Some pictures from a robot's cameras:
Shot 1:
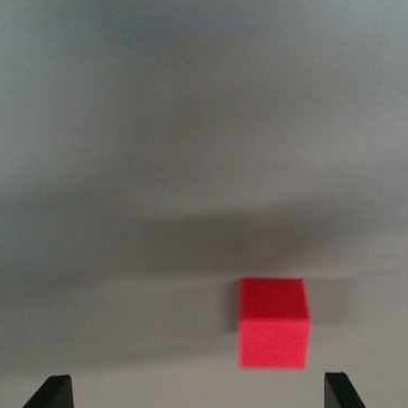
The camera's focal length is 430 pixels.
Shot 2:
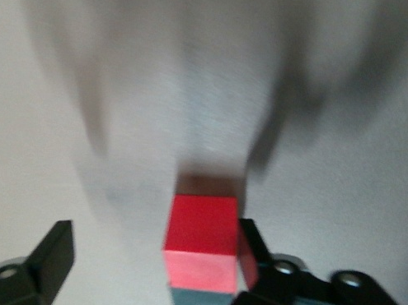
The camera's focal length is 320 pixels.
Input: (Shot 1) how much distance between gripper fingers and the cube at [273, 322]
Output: About 5.9cm straight-line.
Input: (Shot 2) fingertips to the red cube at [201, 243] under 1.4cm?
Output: no
